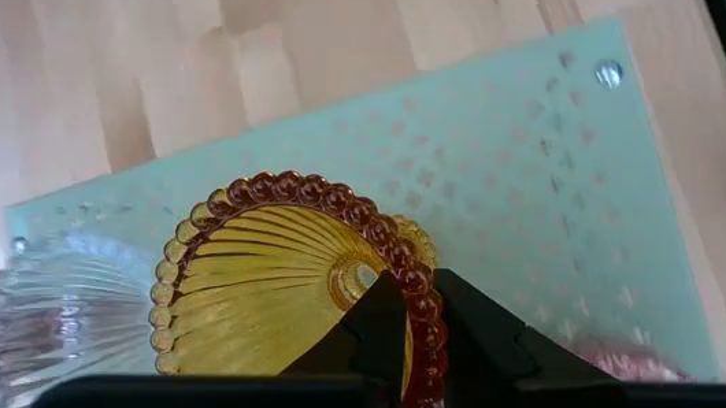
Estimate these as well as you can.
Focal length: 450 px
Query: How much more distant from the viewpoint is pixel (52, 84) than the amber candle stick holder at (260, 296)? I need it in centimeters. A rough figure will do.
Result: Looks like 30 centimetres.
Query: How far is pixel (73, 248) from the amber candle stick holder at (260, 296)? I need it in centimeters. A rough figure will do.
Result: Roughly 7 centimetres in a straight line.
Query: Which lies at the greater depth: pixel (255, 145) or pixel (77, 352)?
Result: I think pixel (255, 145).
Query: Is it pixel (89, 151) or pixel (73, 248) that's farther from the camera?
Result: Pixel (89, 151) is deeper.
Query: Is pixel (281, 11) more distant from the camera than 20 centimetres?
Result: yes
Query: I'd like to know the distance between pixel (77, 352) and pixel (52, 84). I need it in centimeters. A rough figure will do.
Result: Roughly 38 centimetres in a straight line.
